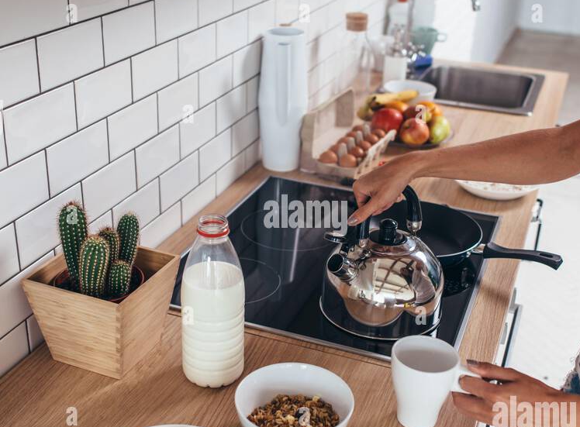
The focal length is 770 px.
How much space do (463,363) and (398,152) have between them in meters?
1.03

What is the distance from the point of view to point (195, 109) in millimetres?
1615

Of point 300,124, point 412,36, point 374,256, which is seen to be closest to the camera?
point 374,256

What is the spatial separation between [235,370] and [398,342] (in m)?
0.26

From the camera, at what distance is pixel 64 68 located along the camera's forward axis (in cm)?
118

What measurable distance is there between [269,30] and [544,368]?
168 cm

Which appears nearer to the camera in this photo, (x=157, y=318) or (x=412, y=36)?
(x=157, y=318)

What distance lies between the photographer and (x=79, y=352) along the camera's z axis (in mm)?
1184

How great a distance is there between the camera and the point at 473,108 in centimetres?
254

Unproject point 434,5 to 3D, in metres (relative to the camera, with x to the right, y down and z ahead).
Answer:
(0.56, -0.80, 2.99)

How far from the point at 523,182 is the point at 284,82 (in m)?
0.65

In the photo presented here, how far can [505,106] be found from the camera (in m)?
2.83

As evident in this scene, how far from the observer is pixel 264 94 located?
1874 mm

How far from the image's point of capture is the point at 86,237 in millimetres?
1148

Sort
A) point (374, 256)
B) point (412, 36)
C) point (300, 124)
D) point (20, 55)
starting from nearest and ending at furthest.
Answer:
point (20, 55)
point (374, 256)
point (300, 124)
point (412, 36)

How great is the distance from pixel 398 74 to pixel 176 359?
65.3 inches

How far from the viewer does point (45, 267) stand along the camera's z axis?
3.86 ft

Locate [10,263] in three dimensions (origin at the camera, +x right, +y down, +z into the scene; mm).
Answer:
(-415, 74, 1147)

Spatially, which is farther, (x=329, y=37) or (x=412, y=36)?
(x=412, y=36)

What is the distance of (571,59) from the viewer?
680cm

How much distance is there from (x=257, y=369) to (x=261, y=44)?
3.10ft

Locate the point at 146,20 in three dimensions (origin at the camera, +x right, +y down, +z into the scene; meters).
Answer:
(-0.25, -0.34, 1.38)
